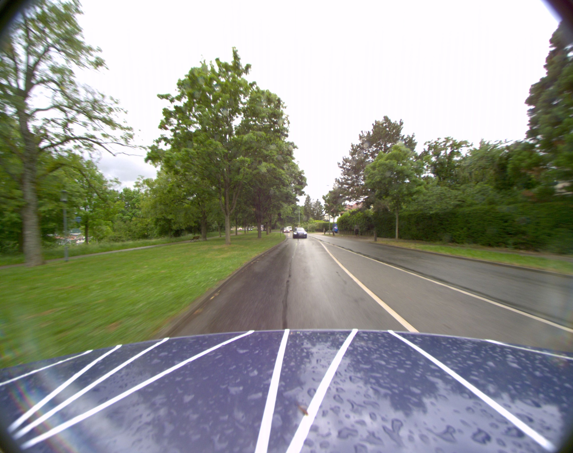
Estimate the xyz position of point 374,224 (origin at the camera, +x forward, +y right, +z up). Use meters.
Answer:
(22.19, 9.62, 0.43)

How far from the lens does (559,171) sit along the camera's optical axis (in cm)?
830

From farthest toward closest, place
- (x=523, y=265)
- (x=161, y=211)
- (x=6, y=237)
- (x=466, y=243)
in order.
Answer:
(x=161, y=211) → (x=6, y=237) → (x=466, y=243) → (x=523, y=265)

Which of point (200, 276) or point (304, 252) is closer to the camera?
point (200, 276)

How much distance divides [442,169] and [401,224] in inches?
332

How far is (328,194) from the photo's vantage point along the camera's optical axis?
3103cm

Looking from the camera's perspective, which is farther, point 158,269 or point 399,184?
point 399,184

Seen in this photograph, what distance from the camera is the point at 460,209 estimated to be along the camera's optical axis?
493 inches

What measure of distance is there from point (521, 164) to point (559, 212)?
2.41 meters

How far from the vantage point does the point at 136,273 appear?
274 inches

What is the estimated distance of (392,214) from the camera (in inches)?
760

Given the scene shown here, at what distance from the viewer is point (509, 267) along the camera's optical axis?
6.77m

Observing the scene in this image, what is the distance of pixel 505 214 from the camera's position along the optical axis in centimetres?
971

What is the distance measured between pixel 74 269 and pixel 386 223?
72.4 feet

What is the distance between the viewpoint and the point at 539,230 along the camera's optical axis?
8.46 m

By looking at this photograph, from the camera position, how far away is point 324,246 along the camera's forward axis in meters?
15.5

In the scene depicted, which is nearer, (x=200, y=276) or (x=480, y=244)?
(x=200, y=276)

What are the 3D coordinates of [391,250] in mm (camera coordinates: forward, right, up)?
(12690, 6565, -1358)

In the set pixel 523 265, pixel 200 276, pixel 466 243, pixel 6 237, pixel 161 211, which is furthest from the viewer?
pixel 161 211

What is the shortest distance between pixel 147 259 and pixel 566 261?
682 inches

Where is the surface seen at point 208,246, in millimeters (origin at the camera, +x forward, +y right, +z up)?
(15387, -6063, -1350)

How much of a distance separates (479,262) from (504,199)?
8214 millimetres

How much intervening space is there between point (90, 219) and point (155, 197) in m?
8.82
